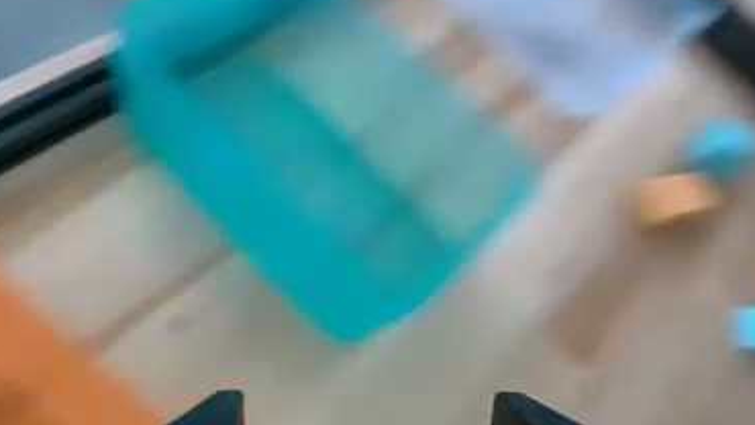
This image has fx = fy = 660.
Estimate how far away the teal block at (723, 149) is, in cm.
48.0
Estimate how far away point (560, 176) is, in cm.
43.5
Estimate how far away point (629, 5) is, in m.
0.520
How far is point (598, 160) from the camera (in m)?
0.455
